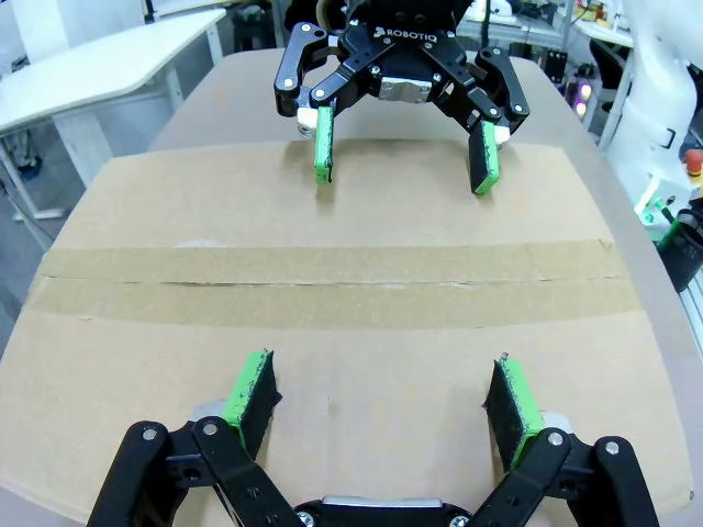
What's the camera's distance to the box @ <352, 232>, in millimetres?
206 millimetres
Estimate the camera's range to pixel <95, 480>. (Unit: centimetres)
11.6 centimetres
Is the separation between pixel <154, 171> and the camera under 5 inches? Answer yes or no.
no
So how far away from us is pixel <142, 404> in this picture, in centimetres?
13.9 centimetres
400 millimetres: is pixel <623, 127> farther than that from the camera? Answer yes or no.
yes
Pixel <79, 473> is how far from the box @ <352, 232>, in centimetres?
17.3 centimetres
